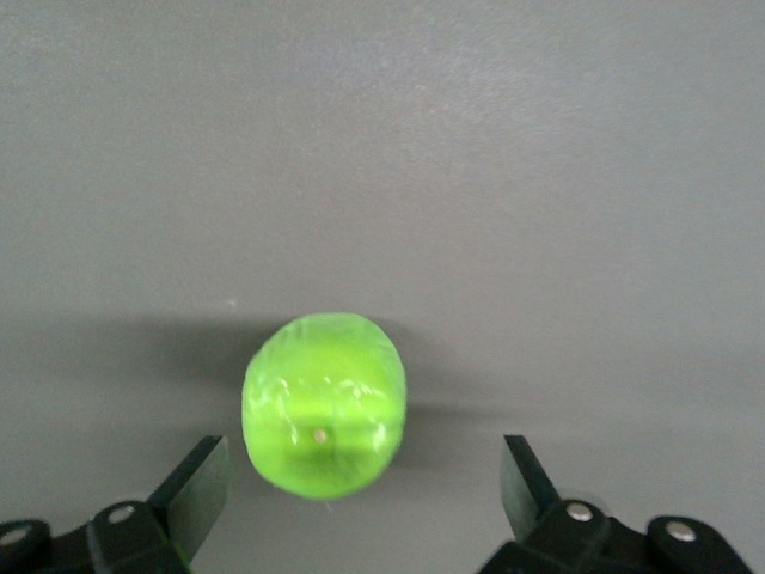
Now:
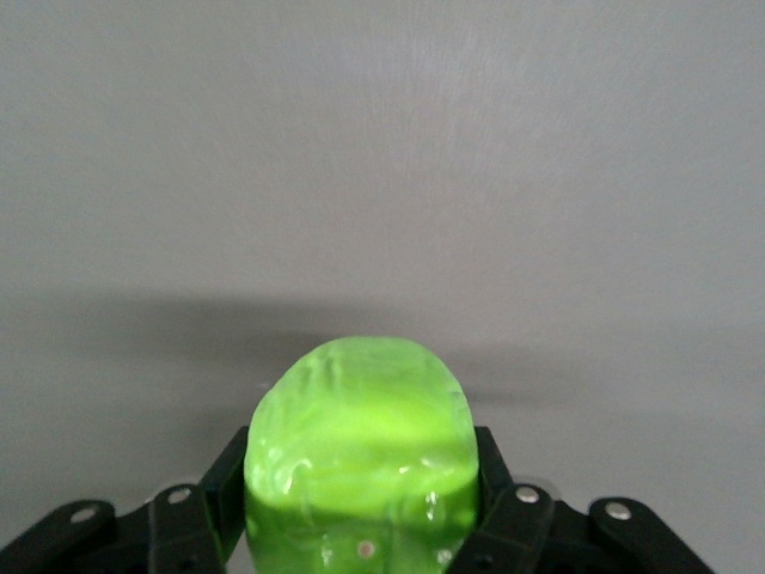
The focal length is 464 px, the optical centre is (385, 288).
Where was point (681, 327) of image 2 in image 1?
[667, 243]
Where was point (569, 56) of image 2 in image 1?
out of view
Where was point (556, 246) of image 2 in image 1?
[536, 154]
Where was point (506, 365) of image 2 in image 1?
[485, 281]
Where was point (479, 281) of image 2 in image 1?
[456, 190]
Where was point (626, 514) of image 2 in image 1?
on the gripper
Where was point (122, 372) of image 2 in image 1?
[77, 283]
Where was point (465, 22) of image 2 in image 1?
out of view
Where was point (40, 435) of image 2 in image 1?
out of view
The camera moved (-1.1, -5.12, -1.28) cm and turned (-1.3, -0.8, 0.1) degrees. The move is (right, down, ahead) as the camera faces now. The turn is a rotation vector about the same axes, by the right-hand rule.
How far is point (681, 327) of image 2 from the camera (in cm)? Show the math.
In image 1: (667, 243)
Lens distortion: small
With the camera's turn undone = (667, 243) rotated by (1.3, 0.8, -0.1) degrees = (677, 231)
Disparity in y = 231 - 327 = -96 px
Pixels from centre = 231 - 288 = -57 px
Depth = (focal length × move down - pixels from centre × move ahead) / disparity = (464 × (-5.12) - (-57) × (-1.28)) / (-96) = (-2375.68 - 72.96) / (-96) = -2448.64 / (-96) = 25.5 cm
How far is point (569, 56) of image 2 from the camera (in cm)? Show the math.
In image 1: out of view, so can't triangulate
Estimated depth ≈ 22.7 cm
